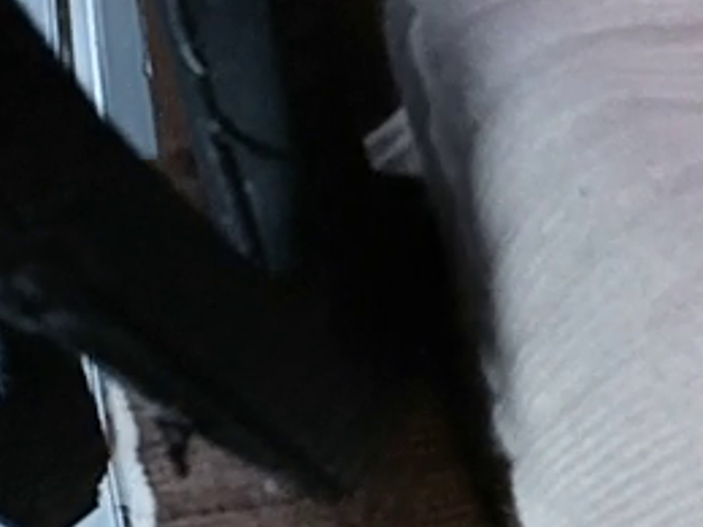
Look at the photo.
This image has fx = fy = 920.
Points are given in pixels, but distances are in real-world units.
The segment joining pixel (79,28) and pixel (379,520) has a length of 12.3 centimetres.
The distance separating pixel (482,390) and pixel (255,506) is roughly 2.1 centimetres.
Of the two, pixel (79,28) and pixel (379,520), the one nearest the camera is pixel (379,520).
